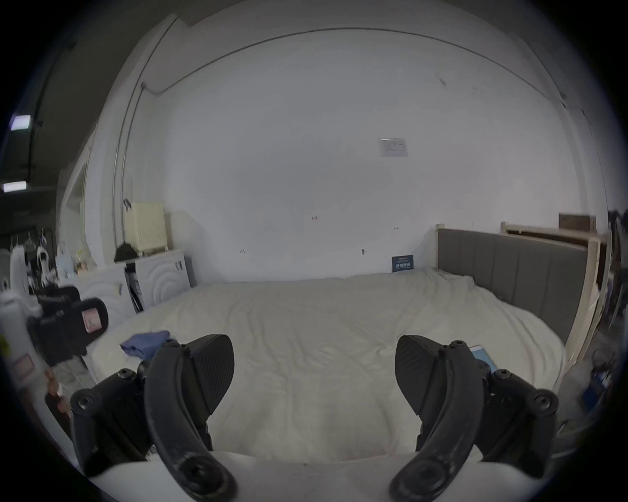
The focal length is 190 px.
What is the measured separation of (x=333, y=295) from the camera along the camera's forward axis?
99.3 cm

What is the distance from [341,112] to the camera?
4.025 ft

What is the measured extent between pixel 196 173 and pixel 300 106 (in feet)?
3.79

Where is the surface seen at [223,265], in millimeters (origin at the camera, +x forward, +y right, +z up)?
(1556, -815, -131)

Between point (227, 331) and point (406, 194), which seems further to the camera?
point (406, 194)

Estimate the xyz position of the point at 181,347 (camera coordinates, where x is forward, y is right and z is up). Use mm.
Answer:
(62, -60, -44)

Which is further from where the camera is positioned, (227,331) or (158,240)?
(158,240)

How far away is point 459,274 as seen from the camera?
87.0 cm

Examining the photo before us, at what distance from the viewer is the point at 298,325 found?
719mm

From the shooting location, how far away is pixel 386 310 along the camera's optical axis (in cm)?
72.9

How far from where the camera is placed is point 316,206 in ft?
4.49

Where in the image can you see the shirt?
[146,343]

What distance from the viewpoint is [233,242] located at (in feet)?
4.96

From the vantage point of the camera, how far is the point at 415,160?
1.20 m

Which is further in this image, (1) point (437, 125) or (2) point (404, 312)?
(1) point (437, 125)

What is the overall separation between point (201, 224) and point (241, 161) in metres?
0.68

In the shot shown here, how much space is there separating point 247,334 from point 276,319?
5.92 inches

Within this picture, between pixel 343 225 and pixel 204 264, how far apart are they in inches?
52.70
